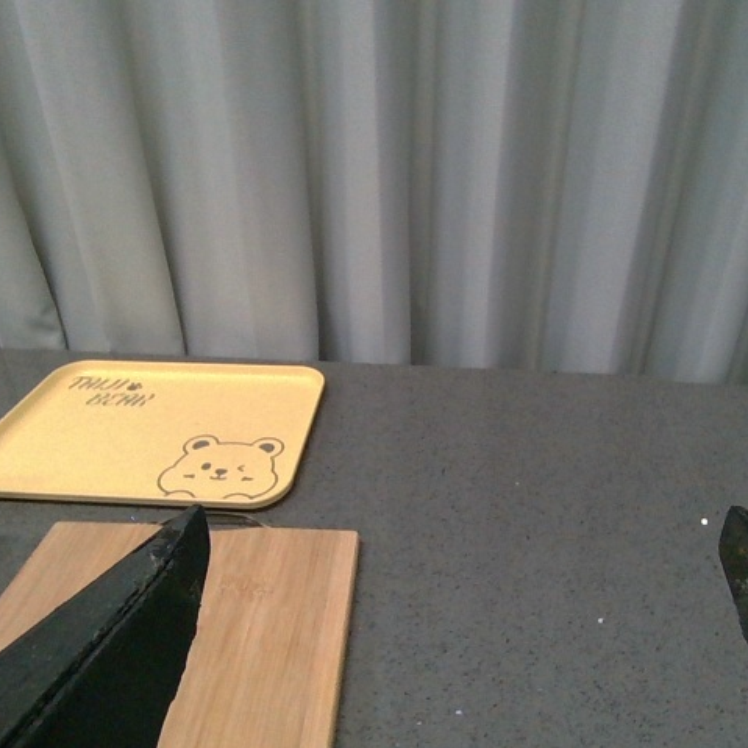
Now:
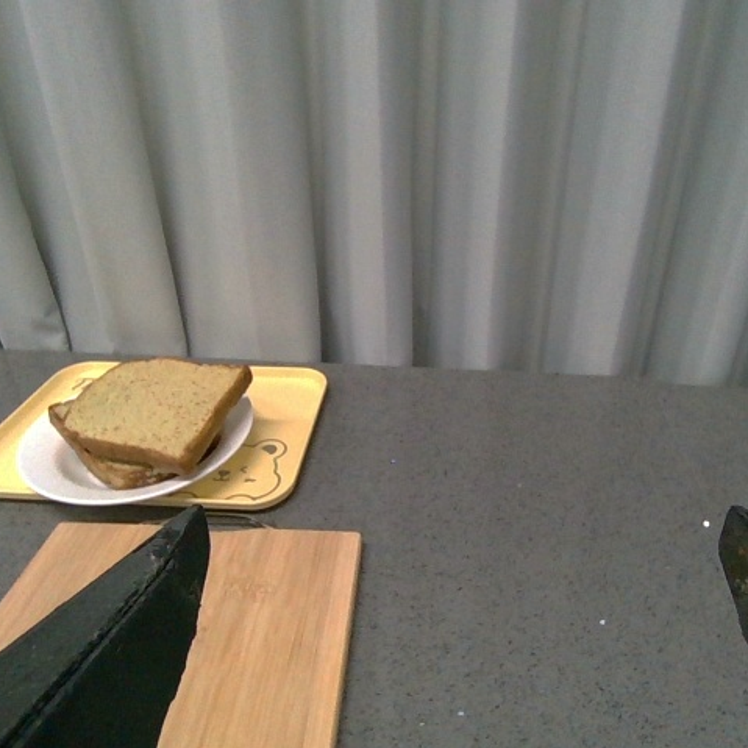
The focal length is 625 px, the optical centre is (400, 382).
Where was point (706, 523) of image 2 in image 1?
[704, 521]
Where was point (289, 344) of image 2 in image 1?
[286, 342]
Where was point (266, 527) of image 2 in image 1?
[263, 525]
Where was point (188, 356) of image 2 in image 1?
[185, 355]
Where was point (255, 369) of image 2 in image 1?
[252, 367]
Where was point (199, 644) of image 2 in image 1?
[197, 643]
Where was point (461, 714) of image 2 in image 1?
[459, 713]
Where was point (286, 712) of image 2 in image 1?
[283, 711]
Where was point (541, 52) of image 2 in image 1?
[538, 49]
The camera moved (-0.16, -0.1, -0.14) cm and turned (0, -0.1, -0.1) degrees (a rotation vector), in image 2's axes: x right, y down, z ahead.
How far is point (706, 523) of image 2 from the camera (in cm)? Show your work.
Same point in image 1: (704, 521)
Lens distortion: small
Corrected for the turn = (704, 521) rotated by (0, 0.1, 0.1) degrees = (705, 522)
Parallax in x = 705 - 706 = -1 px, too small to triangulate
Depth ≈ 50.3 cm
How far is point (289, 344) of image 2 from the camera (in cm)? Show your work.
Same point in image 1: (286, 342)
Lens distortion: small
Corrected for the turn = (286, 342) rotated by (0, 0.1, 0.1) degrees = (287, 342)
Parallax in x = 287 - 289 = -2 px, too small to triangulate
Depth ≈ 72.2 cm
